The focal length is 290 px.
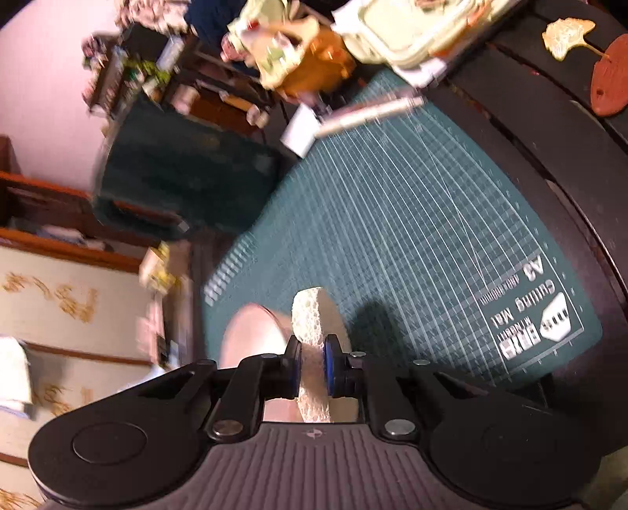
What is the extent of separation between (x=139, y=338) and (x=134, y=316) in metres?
1.311

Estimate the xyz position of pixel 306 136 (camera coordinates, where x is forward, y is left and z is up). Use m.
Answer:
(0.319, 0.010, 0.163)

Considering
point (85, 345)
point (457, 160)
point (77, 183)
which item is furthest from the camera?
point (77, 183)

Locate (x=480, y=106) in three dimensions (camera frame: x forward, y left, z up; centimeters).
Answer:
(15.7, -11.7, 11.8)

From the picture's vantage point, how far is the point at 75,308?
4.274 feet

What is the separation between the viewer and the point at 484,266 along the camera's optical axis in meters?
0.146

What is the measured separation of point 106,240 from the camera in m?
2.321

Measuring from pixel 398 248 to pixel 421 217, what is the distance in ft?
0.090

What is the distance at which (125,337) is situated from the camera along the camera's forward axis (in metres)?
1.445

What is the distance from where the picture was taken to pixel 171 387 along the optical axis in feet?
0.234

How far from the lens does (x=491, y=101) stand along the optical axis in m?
0.150

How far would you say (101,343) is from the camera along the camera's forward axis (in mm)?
1316

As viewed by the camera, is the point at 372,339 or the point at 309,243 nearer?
the point at 372,339

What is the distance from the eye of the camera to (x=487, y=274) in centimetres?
14.4

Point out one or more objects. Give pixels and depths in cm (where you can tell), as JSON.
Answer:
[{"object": "white sponge", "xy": [312, 326], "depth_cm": 12.7}, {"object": "red coaster", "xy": [612, 79]}, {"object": "bowl", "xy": [255, 337], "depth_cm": 21.1}]

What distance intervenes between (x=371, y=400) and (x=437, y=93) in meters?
0.227

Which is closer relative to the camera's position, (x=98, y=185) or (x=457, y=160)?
(x=457, y=160)

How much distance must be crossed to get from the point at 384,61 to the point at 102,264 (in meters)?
2.009
